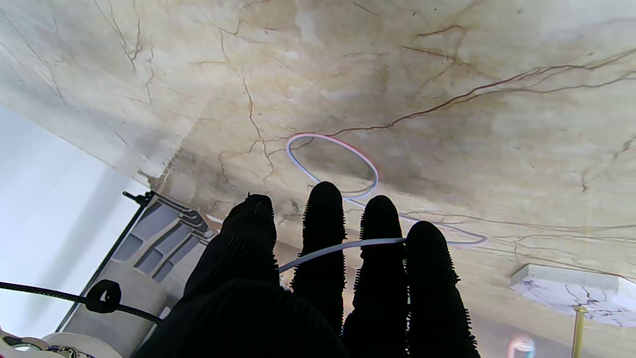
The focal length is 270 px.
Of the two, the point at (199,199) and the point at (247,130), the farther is the point at (199,199).
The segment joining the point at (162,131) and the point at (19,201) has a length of 1493mm.
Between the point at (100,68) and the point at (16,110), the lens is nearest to the point at (100,68).
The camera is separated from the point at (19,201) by 1230mm.
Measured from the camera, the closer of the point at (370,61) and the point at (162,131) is the point at (370,61).
